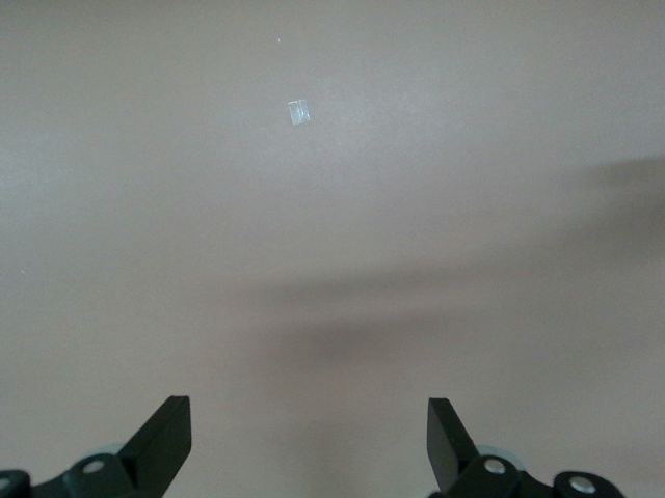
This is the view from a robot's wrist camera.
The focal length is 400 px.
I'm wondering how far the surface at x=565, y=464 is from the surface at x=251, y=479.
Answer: 18.8 inches
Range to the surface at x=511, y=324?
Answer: It's about 22.2 inches away.
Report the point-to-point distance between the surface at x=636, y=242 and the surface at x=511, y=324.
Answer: Best guess: 7.7 inches.
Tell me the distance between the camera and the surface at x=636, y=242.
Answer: I'd say 21.0 inches.
